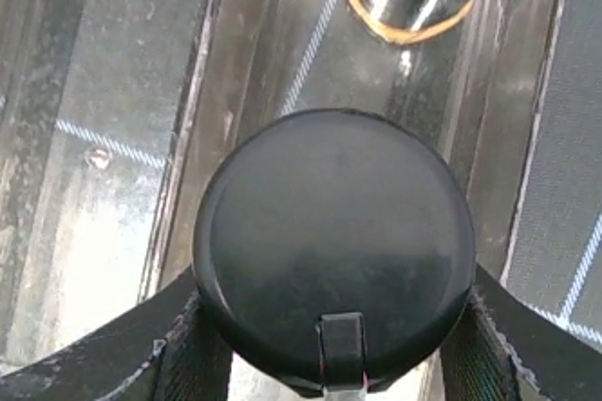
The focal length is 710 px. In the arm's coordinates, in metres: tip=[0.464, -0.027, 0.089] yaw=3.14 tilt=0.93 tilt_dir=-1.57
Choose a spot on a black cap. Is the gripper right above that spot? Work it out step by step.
Black cap: pixel (335, 253)
Going straight down, the gripper lands at: (338, 258)
Offset right in the picture ≈ 0.001 m
Offset up in the picture ≈ 0.004 m
Picture right, in the arm's axes = (cos(yaw), sin(yaw)) = (cos(3.14), sin(3.14)) = (-1.000, 0.002)
Picture up, in the arm's axes = (-sin(yaw), cos(yaw)) = (-0.002, -1.000)
Move = offset right · picture right + offset up · picture up = 0.001 · (-1.000, 0.002) + 0.004 · (-0.002, -1.000) = (-0.001, -0.004) m
Goal = tip + move = (0.464, -0.027) + (-0.001, -0.004) = (0.463, -0.031) m
Distance to move = √((-0.001)² + (-0.004)²) = 0.004 m
Lined up (within 0.02 m)? 0.004 < 0.02, so yes
